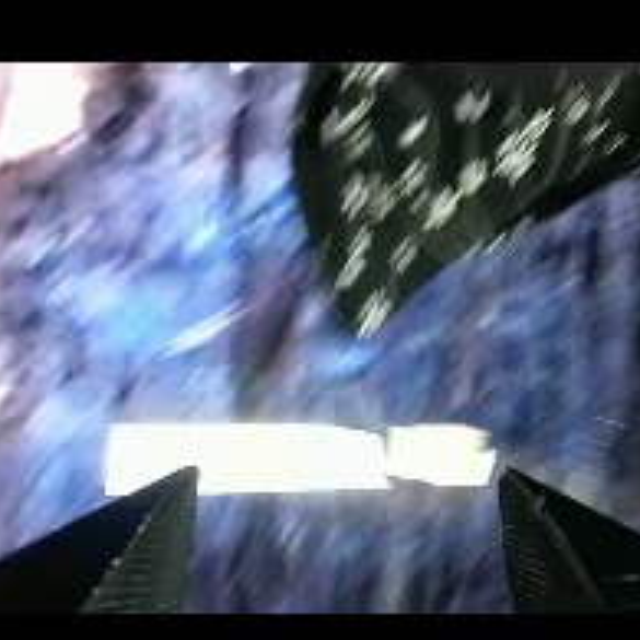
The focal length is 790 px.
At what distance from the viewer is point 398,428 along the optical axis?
0.268m

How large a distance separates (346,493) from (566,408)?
0.320 ft

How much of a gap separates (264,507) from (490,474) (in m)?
0.093

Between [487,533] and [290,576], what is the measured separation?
83 mm

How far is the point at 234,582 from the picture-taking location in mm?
252

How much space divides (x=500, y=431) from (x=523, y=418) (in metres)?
0.011

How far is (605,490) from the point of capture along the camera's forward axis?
0.324 meters

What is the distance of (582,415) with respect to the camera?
0.307 metres

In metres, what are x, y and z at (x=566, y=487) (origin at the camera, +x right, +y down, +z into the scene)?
(0.099, 0.067, 0.313)

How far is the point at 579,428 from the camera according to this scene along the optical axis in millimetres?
308

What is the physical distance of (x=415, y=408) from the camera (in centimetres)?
26.9

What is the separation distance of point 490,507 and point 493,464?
17mm

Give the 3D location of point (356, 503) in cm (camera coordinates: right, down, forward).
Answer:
(1.2, 6.3, 26.6)

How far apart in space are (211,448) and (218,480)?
1.1cm

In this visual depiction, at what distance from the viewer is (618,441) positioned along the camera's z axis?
321 mm

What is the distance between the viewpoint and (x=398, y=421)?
267 millimetres

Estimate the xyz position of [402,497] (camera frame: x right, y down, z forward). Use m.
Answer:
(0.029, 0.063, 0.275)

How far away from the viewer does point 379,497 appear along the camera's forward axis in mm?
270
